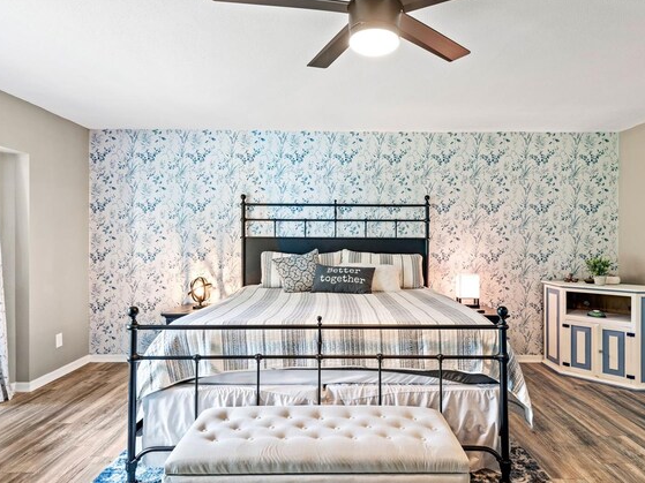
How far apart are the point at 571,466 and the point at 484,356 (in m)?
0.88

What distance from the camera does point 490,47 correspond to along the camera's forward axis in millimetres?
2524

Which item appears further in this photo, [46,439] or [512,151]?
[512,151]

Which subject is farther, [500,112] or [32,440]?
[500,112]

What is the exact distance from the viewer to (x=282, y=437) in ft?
5.94

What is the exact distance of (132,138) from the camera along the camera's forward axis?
457cm

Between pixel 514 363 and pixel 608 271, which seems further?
pixel 608 271

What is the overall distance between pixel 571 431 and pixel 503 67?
8.00 ft

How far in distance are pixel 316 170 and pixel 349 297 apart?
5.46 feet

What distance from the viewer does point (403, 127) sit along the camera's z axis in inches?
169

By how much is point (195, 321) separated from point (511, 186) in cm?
346

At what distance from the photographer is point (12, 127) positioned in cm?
354

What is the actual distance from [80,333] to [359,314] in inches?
126

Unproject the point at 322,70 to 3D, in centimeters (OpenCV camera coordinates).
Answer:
(0, -115, 293)

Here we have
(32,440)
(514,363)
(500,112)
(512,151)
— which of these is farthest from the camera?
(512,151)

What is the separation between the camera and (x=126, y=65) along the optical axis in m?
2.87

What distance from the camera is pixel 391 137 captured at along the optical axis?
4.50 m

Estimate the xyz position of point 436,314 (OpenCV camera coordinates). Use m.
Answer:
(0.70, 0.44, 2.64)

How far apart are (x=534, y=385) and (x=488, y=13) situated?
3.05 meters

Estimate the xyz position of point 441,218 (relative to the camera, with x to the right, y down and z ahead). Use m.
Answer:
(1.24, -0.24, 4.49)

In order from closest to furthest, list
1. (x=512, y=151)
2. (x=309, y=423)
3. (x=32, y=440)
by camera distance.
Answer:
(x=309, y=423) < (x=32, y=440) < (x=512, y=151)

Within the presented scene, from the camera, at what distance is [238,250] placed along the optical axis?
4.55 meters

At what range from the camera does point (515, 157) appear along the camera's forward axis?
4.44m
